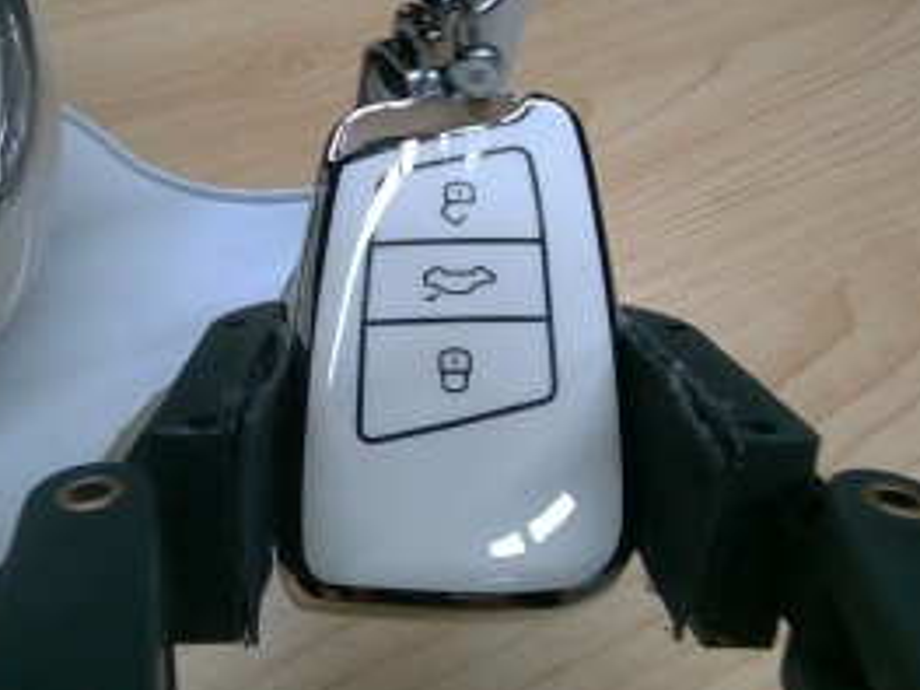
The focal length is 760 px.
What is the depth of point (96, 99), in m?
0.232
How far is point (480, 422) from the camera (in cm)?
8.6
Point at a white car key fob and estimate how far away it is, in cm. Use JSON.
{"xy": [456, 478], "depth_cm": 8.4}
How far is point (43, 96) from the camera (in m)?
0.126
